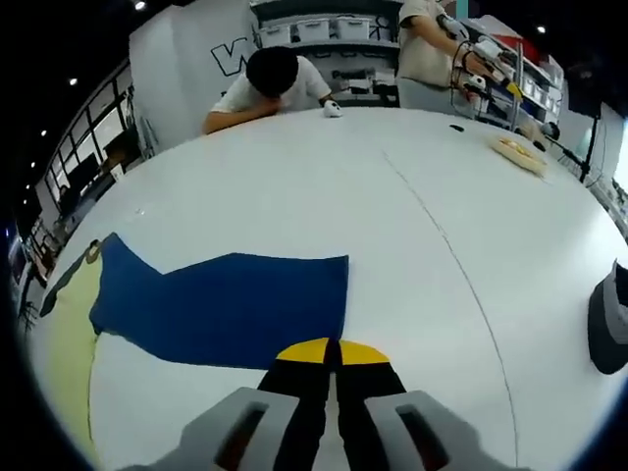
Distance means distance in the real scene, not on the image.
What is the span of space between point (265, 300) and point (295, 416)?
0.094 m

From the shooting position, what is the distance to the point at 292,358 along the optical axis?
0.267ft

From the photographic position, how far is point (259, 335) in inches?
4.70

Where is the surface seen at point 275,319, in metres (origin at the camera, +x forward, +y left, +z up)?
(0.126, 0.032, -0.049)

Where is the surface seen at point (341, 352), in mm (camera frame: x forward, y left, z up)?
(87, -8, -51)

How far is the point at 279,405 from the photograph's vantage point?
0.050 metres

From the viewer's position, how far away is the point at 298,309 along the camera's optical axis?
0.129 m

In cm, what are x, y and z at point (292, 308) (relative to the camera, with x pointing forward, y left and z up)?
(13.0, 2.0, -4.3)

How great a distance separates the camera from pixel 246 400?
5.0 cm

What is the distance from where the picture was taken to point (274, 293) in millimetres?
136

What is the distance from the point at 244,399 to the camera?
50 millimetres

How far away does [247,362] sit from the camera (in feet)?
0.357

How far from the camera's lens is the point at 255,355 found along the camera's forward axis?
11.1 cm
